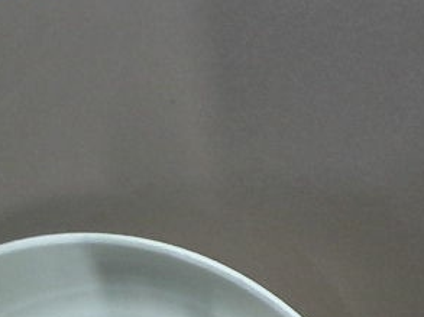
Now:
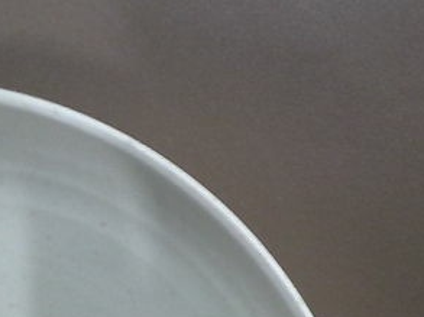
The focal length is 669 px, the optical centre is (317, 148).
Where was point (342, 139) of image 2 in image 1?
[393, 264]
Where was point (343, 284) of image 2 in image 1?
out of view
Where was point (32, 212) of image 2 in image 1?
out of view
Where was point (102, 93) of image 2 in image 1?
[210, 229]
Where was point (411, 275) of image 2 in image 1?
out of view
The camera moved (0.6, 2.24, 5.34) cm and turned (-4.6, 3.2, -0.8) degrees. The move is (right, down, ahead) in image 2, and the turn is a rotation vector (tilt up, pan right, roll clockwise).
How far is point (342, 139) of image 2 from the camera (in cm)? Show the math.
Same point in image 1: (393, 264)
Lens distortion: small
Without the rotation = (393, 264) rotated by (4.6, -3.2, 0.8) degrees = (354, 210)
Shift in y = 210 - 139 = 71 px
Pixels from centre = 210 - 148 = 62 px
Depth = (focal length * move down - pixels from centre * move ahead) / shift = (669 * 2.24 - 62 * 5.34) / 71 = (1498.56 - 331.08) / 71 = 1167.48 / 71 = 16.4 cm
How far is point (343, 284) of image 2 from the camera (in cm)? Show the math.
Same point in image 1: out of view, so can't triangulate
Depth: about 16.7 cm
